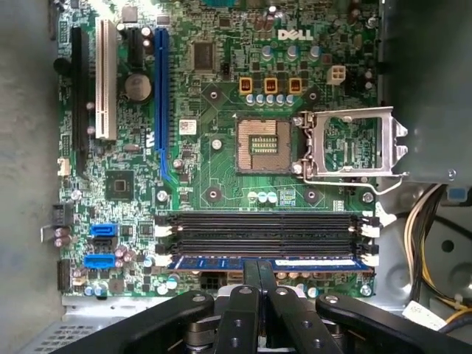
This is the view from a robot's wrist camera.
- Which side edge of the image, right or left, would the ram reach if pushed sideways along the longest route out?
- left
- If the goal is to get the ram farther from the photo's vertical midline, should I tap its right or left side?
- left
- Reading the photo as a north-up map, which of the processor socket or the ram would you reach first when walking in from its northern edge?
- the processor socket
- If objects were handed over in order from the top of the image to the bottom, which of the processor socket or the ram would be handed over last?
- the ram
